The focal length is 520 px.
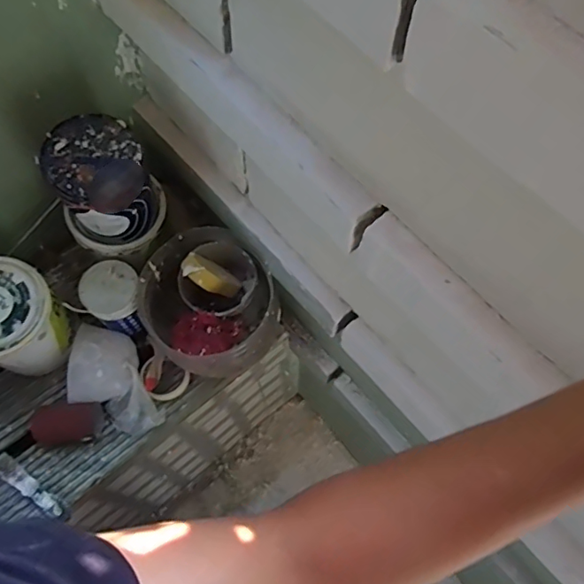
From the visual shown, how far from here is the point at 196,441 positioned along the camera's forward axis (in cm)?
118.1

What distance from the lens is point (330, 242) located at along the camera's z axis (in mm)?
811

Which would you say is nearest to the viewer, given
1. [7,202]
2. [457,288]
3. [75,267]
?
[457,288]

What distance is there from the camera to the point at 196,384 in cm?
103.3

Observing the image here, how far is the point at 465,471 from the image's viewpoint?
25.0 centimetres

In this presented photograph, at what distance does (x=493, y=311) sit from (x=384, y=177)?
0.621ft

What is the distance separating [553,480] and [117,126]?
0.786 m

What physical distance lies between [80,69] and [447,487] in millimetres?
881

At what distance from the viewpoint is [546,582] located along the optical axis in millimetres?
851

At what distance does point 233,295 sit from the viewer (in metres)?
1.032

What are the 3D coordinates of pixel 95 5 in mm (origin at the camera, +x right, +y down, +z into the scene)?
(-290, -423, 814)

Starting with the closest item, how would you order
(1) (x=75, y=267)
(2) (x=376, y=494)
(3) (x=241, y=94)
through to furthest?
(2) (x=376, y=494) < (3) (x=241, y=94) < (1) (x=75, y=267)

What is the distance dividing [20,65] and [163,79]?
229mm

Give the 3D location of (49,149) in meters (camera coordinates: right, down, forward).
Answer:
(-0.353, -0.208, 0.797)

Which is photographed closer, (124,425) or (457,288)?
(457,288)

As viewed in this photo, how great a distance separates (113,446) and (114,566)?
0.809m

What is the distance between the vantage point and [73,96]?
2.980 feet

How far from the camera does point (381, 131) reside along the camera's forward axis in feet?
1.825

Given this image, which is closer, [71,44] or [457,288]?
[457,288]

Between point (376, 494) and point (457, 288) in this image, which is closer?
point (376, 494)

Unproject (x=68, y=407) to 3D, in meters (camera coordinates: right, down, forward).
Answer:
(-0.414, 0.217, 0.984)

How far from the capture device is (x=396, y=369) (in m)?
0.811

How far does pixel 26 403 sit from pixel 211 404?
34.6 cm
